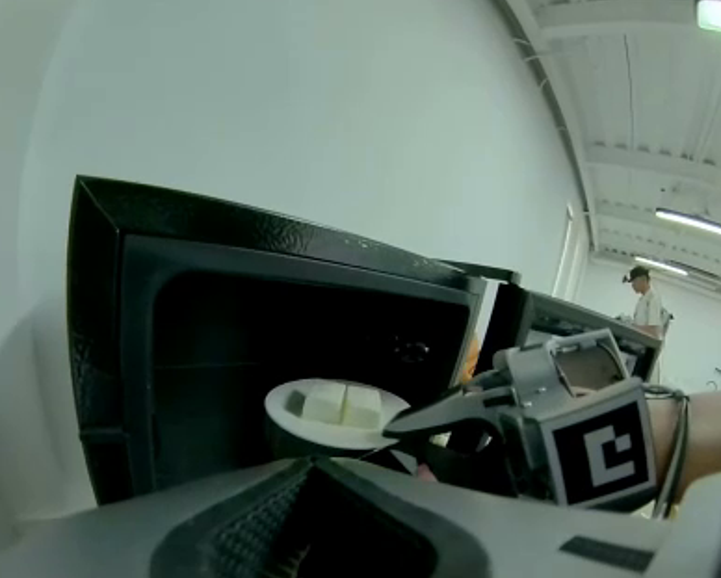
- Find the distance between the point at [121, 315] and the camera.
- 0.086 meters
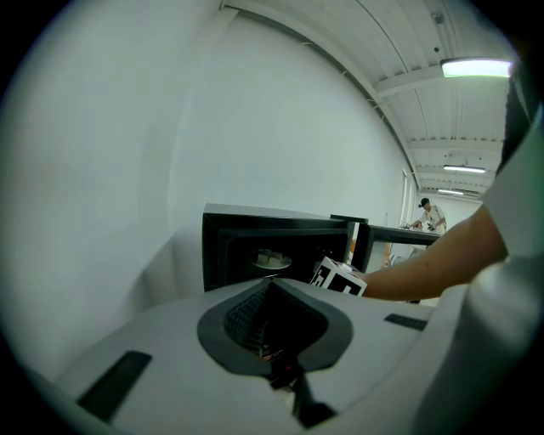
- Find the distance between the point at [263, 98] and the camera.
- 0.596 meters
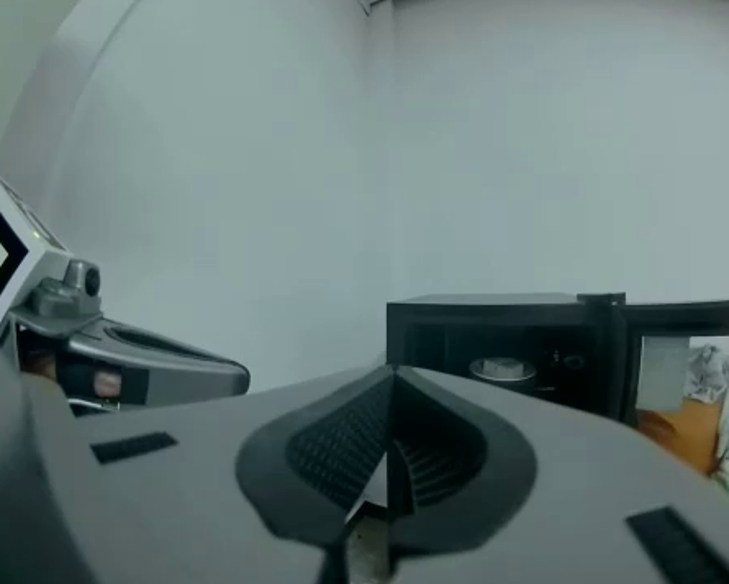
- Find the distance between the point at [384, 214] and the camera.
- 0.922 meters
